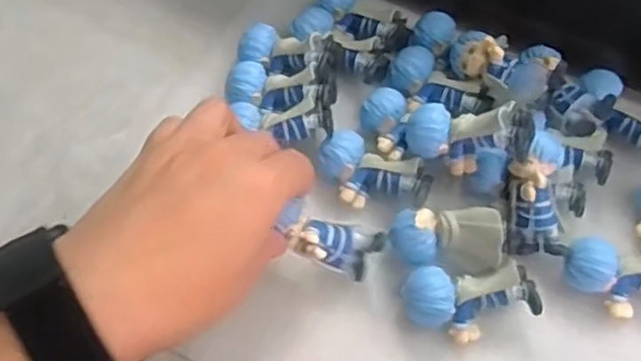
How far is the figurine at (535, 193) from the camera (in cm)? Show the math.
Opposite edges: (539, 131), (537, 252)
Actual span ~ 6.2 cm
Apparent span = sqrt((539 - 537)**2 + (252 - 131)**2) = 121 px
Focal length ~ 710 px
Depth = focal length * actual span / apparent span = 710 * 6.2 / 121 = 36.4 cm
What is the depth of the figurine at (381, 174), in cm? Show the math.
Opposite edges: (317, 152), (422, 202)
Actual span ~ 6.2 cm
Apparent span = sqrt((422 - 317)**2 + (202 - 152)**2) = 116 px
Depth = focal length * actual span / apparent span = 710 * 6.2 / 116 = 37.9 cm
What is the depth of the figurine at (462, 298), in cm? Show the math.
Opposite edges: (402, 307), (541, 300)
Actual span ~ 6.7 cm
Apparent span = sqrt((541 - 402)**2 + (307 - 300)**2) = 139 px
Depth = focal length * actual span / apparent span = 710 * 6.7 / 139 = 34.2 cm
